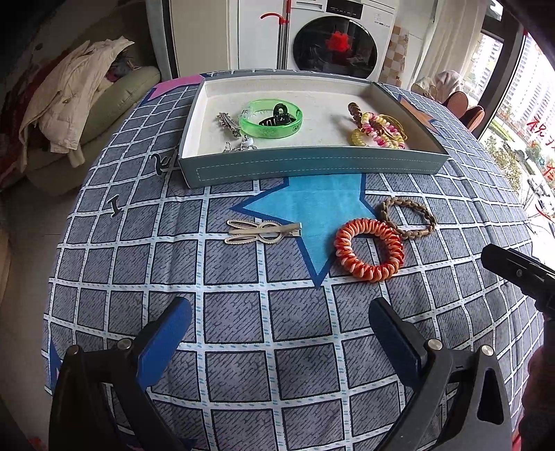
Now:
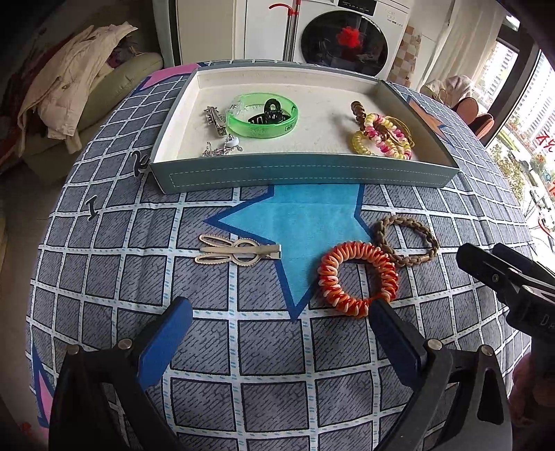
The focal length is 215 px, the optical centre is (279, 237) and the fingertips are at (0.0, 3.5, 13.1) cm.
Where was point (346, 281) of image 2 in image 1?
[358, 252]
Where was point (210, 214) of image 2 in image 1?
[235, 203]
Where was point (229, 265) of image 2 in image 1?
[256, 244]
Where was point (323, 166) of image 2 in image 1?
[329, 158]
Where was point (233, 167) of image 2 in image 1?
[254, 160]
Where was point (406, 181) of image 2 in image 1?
[402, 169]
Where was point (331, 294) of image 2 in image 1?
[348, 261]
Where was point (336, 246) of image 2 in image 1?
[348, 223]
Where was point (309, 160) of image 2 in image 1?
[317, 153]
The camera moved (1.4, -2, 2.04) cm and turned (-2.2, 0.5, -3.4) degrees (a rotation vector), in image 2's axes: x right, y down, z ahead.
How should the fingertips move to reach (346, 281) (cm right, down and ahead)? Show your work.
In image 1: (358, 252)
Lens distortion: small
Corrected for the turn = (358, 252) rotated by (2.2, -0.5, 3.4) degrees = (355, 248)
Parallax in y = 248 - 281 = -33 px
Pixels from centre = 248 - 237 = 11 px
Depth = (focal length * move down - pixels from centre * move ahead) / parallax = (215 * (-2) - 11 * 2.04) / (-33) = (-430 - 22.44) / (-33) = -452.44 / (-33) = 13.7 cm
Right of the camera ≈ 4.5 cm
Down from the camera ≈ 3.0 cm
Offset = (right, down, depth) - fingertips = (4.5, 3.0, 13.7) - (0.0, 3.5, 13.1) = (4.5, -0.5, 0.6) cm
Between the fingers? maybe
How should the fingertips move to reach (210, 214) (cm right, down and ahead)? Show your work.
In image 1: (235, 203)
Lens distortion: small
Corrected for the turn = (235, 203) rotated by (2.2, -0.5, 3.4) degrees = (235, 192)
Parallax in x = 235 - 210 = 25 px
Pixels from centre = 235 - 279 = -44 px
Depth = (focal length * move right - pixels from centre * move ahead) / parallax = (215 * 1.4 - (-44) * 2.04) / 25 = (301 - (-89.76)) / 25 = 390.76 / 25 = 15.6 cm
Right of the camera ≈ -5.3 cm
Down from the camera ≈ -1.7 cm
Offset = (right, down, depth) - fingertips = (-5.3, -1.7, 15.6) - (0.0, 3.5, 13.1) = (-5.3, -5.2, 2.5) cm
Between the fingers? no
